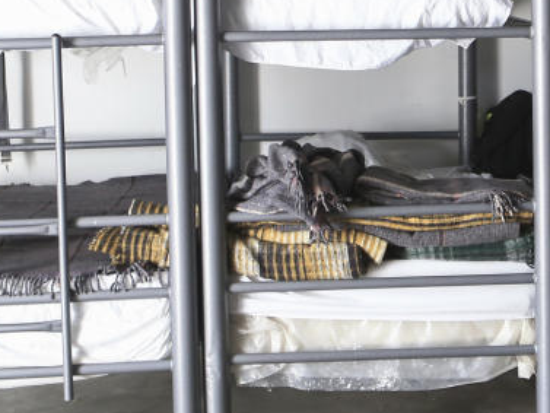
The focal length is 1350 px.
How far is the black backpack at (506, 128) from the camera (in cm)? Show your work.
Edge pixels: (515, 90), (514, 179)
Real size ≈ 35.5 cm
Size in the image = √((515 − 514)² + (179 − 90)²) = 89 px
Depth = focal length × real size ÷ size in the image = 1350 × 35.5 ÷ 89 = 538.5 cm
